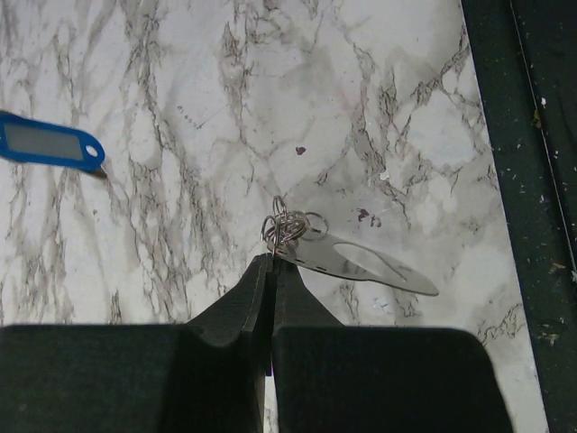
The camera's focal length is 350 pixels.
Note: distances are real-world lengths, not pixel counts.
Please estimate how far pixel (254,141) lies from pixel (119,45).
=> It comes to 26.1 centimeters.
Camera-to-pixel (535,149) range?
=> Its depth is about 22.7 centimeters.
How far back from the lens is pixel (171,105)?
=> Around 38.2 centimeters.
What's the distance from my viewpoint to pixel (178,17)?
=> Approximately 39.5 centimeters.
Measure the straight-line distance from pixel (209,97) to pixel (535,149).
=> It's about 28.6 centimeters.
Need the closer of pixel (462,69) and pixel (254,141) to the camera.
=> Should be pixel (462,69).
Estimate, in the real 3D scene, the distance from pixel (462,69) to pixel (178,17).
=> Just about 31.3 centimeters.
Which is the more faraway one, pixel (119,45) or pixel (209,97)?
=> The more distant is pixel (119,45).
